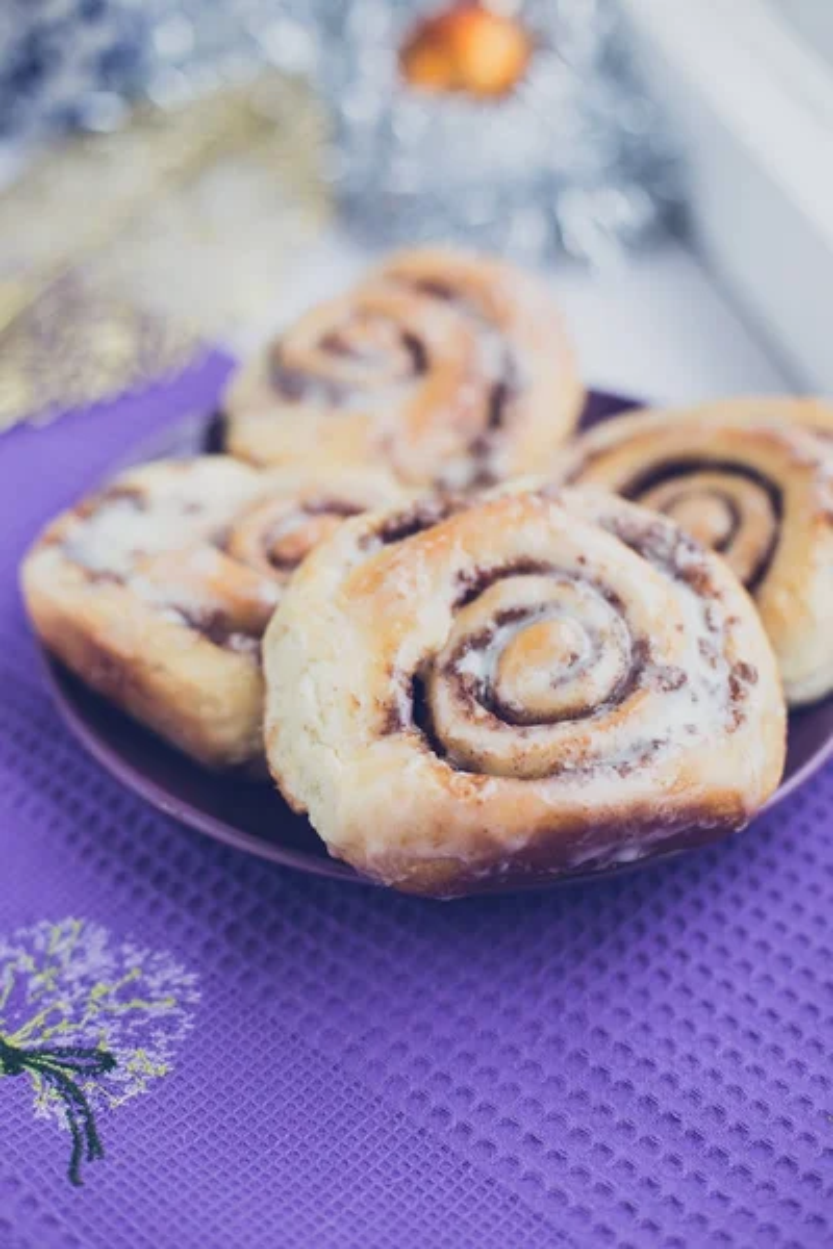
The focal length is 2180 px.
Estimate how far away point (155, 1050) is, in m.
0.38
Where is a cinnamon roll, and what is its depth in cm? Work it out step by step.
Pixel: (519, 692)
Opposite edges: (269, 696), (777, 687)
Size in pixels = √((777 − 269)² + (696 − 687)²) = 508 px
Actual size ≈ 9.0 cm
Distance from the camera = focal length × actual size / size in pixels = 2180 × 9.0 / 508 = 38.6 cm
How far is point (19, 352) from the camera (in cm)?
54.3
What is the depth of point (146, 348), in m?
0.55
